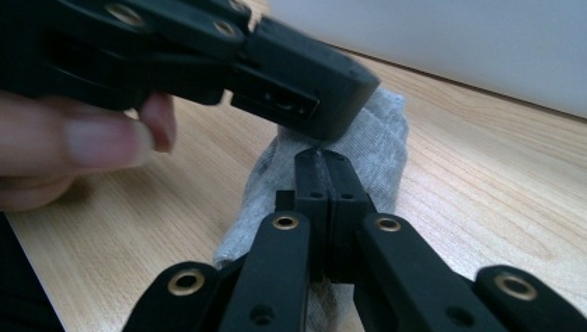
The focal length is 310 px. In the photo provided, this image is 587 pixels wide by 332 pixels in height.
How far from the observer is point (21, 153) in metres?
0.07

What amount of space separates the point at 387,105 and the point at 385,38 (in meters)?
0.09

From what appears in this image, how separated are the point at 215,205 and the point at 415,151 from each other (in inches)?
3.76

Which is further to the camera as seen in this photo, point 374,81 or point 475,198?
point 475,198

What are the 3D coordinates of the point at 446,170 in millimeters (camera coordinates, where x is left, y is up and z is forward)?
(-68, -2, 135)

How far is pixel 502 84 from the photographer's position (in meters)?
0.15

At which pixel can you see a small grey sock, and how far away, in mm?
(362, 146), 94 mm

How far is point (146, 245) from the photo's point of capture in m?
0.13

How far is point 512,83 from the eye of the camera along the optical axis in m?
0.15

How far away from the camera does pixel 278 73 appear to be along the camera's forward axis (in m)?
0.08

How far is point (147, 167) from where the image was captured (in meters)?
0.15

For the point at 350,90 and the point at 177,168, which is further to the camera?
the point at 177,168

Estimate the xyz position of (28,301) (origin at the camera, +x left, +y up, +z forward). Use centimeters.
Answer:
(10.3, -5.3, 11.8)

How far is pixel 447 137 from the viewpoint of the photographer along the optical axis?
146mm

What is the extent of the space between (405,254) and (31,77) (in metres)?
0.08

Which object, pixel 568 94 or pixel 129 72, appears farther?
pixel 568 94

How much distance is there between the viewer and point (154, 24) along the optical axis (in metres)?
0.07

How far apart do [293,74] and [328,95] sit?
0.01 m
